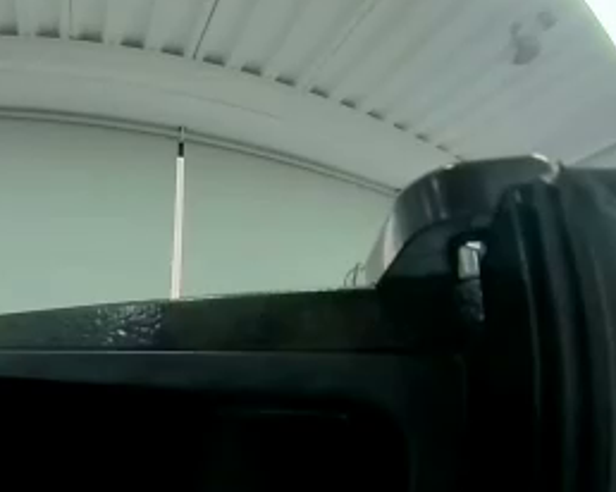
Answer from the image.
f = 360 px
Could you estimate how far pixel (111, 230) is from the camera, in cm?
About 168.9cm.
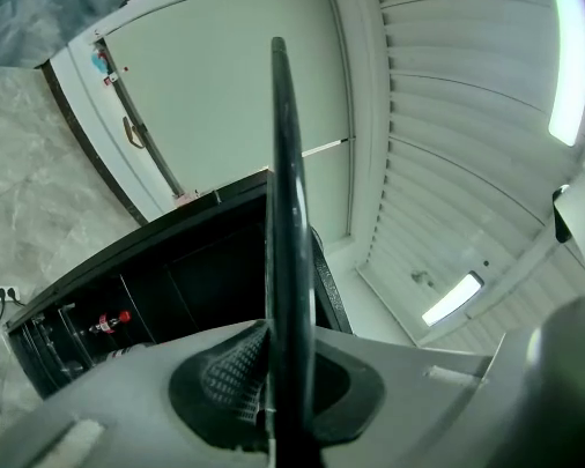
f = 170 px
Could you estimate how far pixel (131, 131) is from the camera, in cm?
About 91.0cm.
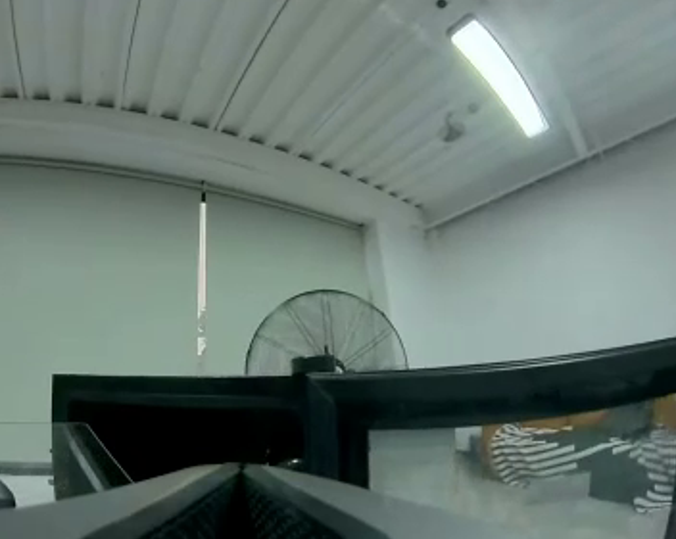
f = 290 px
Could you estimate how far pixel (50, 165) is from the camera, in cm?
About 137.3cm.
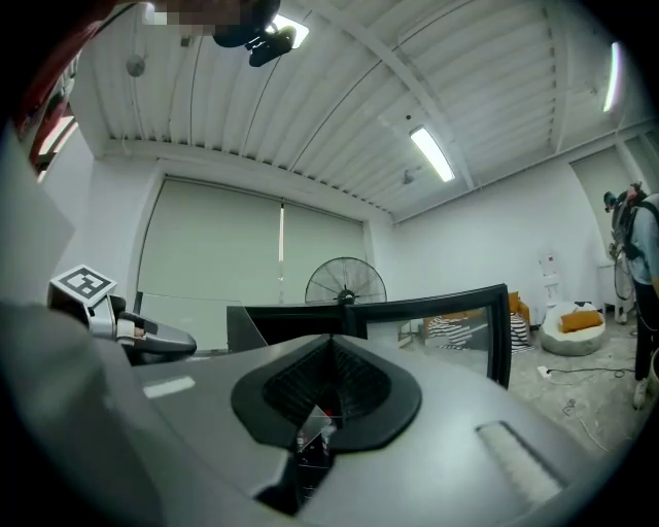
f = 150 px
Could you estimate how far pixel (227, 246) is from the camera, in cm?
About 166.9cm.
